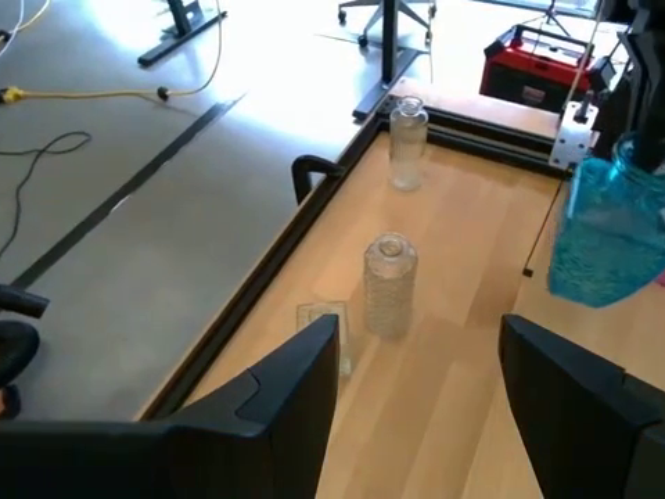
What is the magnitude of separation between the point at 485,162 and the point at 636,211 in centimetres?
47.1

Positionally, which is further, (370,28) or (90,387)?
(370,28)

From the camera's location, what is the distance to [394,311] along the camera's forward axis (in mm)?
474

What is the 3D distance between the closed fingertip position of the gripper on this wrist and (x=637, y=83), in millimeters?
243

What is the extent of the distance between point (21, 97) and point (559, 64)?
2.665 meters

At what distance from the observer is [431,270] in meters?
0.569

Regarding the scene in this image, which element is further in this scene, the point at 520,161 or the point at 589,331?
the point at 520,161

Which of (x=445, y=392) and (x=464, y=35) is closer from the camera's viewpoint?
(x=445, y=392)

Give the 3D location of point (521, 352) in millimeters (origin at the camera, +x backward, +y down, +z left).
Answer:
(-87, 21, -38)

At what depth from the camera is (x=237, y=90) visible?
8.029 ft

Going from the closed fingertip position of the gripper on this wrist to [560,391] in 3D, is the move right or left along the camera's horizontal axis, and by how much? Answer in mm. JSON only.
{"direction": "right", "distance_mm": 18}

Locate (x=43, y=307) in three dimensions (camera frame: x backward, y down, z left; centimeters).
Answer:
(-126.8, 15.4, 76.8)

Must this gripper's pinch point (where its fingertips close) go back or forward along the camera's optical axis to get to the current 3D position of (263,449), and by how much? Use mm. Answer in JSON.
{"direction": "back", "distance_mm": 52}

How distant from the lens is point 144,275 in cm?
168.5

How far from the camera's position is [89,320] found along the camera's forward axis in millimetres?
1580

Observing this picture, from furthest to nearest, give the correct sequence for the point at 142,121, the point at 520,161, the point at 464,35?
the point at 464,35
the point at 142,121
the point at 520,161

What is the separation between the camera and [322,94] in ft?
7.849

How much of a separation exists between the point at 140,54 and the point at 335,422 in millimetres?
2875

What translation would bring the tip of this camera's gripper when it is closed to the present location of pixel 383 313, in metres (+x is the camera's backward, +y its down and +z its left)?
(-0.373, 0.049, -0.034)

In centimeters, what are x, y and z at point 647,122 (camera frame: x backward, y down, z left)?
(-23.4, -7.1, -17.6)

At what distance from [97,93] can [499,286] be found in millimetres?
2575

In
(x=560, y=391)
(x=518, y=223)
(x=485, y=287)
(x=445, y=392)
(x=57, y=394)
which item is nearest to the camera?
(x=560, y=391)

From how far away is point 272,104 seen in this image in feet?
7.727

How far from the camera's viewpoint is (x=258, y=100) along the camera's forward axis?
93.71 inches

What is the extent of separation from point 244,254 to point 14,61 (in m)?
2.111

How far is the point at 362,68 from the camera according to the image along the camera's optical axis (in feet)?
8.327

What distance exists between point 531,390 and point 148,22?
11.501 feet
